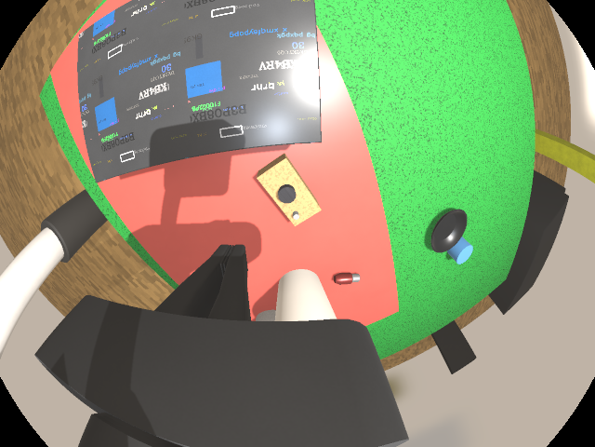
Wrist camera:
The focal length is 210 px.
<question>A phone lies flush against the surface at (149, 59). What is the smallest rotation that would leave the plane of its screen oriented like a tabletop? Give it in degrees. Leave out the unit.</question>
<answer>0</answer>
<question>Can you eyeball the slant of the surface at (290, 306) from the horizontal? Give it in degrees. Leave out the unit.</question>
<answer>83</answer>
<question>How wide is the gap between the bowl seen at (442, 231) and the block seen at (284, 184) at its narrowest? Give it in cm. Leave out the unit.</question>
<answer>17</answer>
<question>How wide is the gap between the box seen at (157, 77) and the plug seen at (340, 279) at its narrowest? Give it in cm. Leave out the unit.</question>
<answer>19</answer>
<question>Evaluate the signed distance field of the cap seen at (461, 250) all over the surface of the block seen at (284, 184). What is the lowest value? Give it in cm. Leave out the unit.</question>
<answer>25</answer>
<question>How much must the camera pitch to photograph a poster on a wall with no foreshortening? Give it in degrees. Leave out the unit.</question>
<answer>59</answer>
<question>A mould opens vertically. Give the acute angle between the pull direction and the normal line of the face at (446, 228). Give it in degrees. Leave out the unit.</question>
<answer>0</answer>
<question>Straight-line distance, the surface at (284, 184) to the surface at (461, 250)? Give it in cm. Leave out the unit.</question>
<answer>30</answer>
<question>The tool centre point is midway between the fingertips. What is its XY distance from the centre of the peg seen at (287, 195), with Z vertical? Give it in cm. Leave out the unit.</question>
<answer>4</answer>
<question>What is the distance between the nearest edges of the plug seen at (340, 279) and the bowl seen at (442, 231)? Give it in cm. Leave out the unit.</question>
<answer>12</answer>
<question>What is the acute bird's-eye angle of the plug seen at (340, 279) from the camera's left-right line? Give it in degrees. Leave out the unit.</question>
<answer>5</answer>
